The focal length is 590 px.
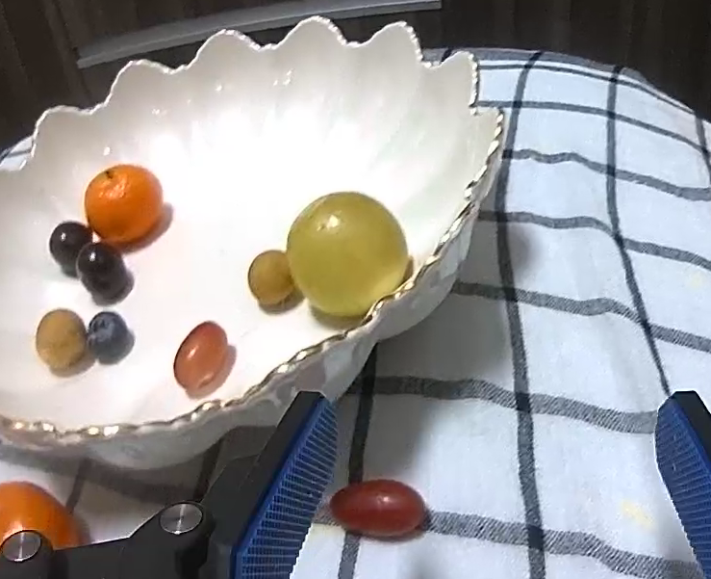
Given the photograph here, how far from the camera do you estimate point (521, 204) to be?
278 millimetres

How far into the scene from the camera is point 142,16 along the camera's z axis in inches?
30.79

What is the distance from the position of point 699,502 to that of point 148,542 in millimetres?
86

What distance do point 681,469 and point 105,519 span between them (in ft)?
0.660

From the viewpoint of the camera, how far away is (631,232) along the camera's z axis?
0.247 m

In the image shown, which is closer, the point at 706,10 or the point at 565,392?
the point at 565,392

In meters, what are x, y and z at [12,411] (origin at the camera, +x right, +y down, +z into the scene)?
(-0.133, 0.047, 0.195)

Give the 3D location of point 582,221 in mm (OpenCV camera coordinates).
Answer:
(103, -31, 255)

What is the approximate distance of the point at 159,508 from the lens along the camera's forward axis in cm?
20.5

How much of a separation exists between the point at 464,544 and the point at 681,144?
243mm

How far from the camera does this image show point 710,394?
178 mm

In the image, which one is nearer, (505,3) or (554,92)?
(554,92)

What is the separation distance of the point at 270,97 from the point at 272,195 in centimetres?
6.9

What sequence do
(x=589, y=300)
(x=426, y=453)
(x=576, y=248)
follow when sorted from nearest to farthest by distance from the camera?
1. (x=426, y=453)
2. (x=589, y=300)
3. (x=576, y=248)

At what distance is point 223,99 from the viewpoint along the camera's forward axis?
0.350 meters

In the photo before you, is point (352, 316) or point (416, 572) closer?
point (416, 572)

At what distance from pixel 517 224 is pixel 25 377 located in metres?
0.240

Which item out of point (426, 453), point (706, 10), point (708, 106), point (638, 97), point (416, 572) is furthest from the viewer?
point (708, 106)

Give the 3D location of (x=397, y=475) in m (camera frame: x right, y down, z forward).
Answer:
(0.012, 0.063, 0.196)

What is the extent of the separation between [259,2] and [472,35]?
306 millimetres

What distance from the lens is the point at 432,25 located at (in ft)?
2.476

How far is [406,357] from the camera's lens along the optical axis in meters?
0.231

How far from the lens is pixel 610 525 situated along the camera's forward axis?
16.0 cm
